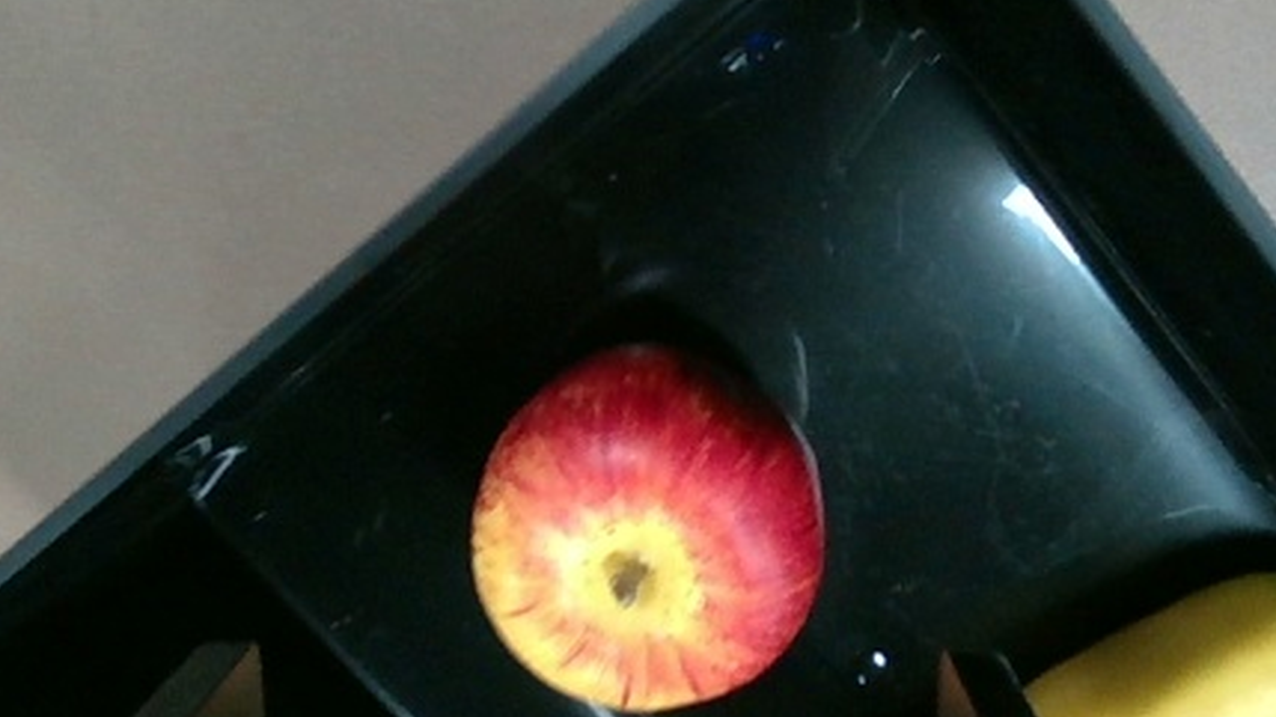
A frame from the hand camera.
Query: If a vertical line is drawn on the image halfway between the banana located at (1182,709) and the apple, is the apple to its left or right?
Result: Left.
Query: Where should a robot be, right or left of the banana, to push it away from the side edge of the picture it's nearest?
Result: Right.
